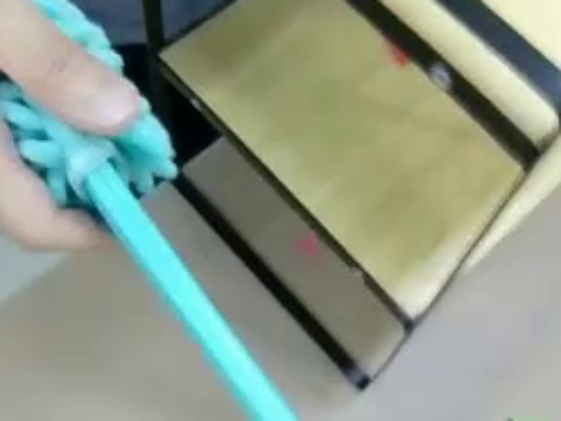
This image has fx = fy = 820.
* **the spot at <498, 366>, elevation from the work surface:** 0.0 in
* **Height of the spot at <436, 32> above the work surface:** 13.3 in
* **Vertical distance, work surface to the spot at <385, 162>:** 6.3 in
